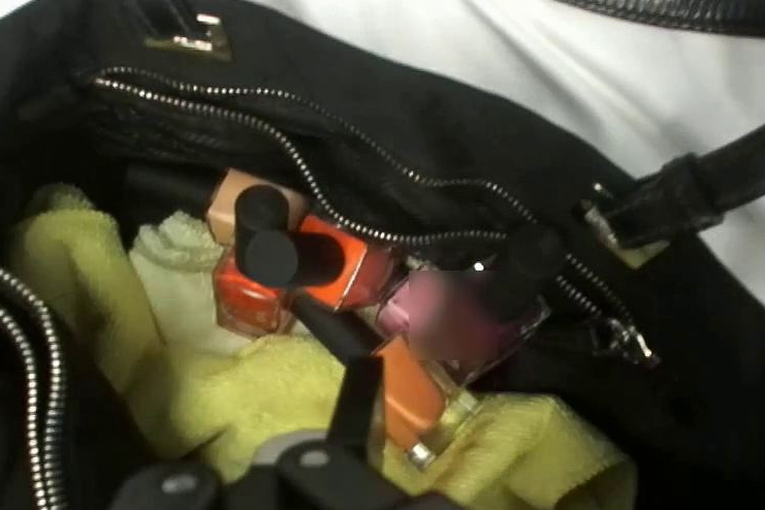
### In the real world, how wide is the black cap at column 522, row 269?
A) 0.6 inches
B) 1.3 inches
A

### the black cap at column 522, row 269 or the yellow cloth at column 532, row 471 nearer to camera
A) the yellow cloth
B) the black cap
B

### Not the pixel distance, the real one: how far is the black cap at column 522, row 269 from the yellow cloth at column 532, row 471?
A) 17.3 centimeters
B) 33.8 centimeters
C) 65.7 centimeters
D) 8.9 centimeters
D

